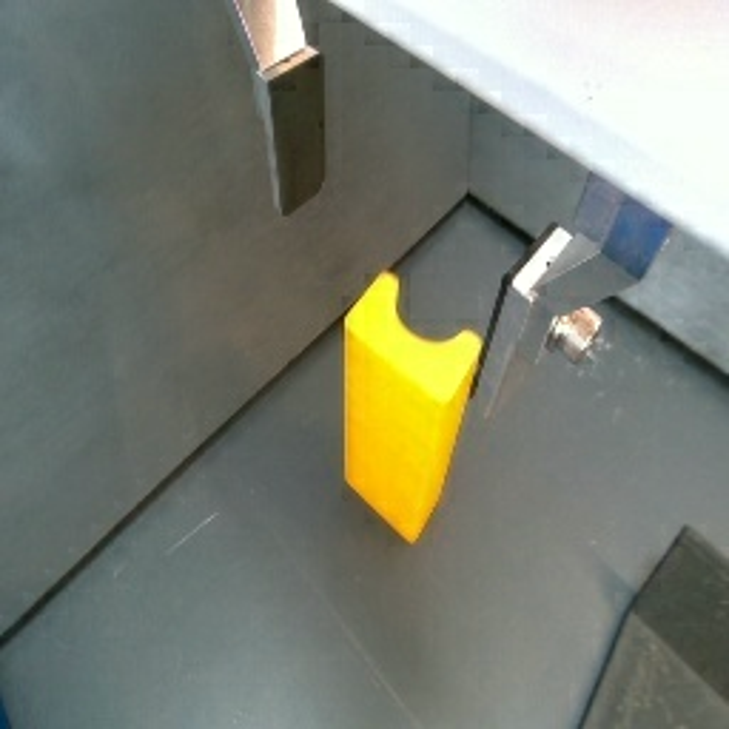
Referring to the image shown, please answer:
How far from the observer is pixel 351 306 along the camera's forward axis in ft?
1.010

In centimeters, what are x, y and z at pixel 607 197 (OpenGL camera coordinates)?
(5.2, 2.6, -9.2)

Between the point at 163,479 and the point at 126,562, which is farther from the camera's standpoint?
the point at 163,479

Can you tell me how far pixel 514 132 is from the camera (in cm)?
35.0

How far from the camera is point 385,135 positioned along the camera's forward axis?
319 mm

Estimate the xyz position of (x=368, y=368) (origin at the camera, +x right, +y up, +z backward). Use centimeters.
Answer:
(0.5, 0.0, -18.0)

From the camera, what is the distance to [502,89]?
2.90 inches

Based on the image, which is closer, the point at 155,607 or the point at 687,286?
the point at 155,607

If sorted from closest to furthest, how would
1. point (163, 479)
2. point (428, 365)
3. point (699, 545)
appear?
point (428, 365)
point (699, 545)
point (163, 479)

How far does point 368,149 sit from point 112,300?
0.594 feet

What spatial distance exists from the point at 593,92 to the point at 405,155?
0.279m

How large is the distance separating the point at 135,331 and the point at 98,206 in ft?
0.164

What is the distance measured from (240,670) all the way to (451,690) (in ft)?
0.325

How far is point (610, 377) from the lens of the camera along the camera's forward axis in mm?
292

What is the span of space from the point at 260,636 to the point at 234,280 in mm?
146

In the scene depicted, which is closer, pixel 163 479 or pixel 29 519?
pixel 29 519

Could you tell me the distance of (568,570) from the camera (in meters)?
0.233

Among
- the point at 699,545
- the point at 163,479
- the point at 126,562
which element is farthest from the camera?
the point at 163,479

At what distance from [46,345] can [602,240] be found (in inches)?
9.23

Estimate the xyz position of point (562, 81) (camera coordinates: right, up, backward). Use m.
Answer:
(0.031, 0.033, -0.067)

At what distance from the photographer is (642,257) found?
0.090m

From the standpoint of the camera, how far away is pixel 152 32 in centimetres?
23.5

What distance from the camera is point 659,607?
0.693ft
